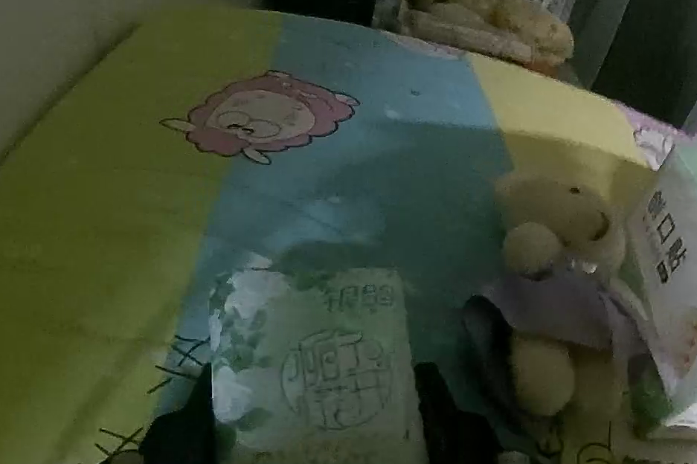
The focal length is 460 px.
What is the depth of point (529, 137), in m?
0.231
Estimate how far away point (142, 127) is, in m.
0.199
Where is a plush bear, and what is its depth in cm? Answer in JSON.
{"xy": [550, 301], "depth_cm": 12.1}
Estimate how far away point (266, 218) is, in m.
0.169
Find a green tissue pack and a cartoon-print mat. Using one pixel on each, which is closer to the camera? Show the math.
Green tissue pack: at (319, 406), depth: about 9.4 cm
Cartoon-print mat: at (45, 257), depth: about 14.5 cm
Compare the depths: 9.4 < 14.5
Closer to the camera: green tissue pack
